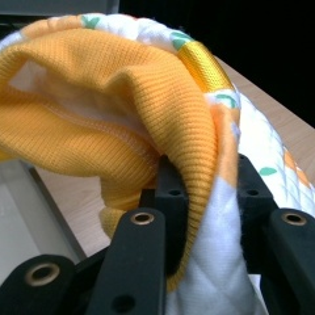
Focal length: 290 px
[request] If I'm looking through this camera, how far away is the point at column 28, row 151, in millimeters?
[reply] 104 mm
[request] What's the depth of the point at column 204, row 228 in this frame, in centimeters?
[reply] 7.3 cm
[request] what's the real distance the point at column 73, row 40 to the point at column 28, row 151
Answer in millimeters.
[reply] 42 mm
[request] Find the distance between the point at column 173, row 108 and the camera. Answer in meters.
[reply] 0.086 m
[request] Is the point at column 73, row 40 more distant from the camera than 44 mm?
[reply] Yes
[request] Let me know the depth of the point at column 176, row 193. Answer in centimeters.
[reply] 7.8 cm
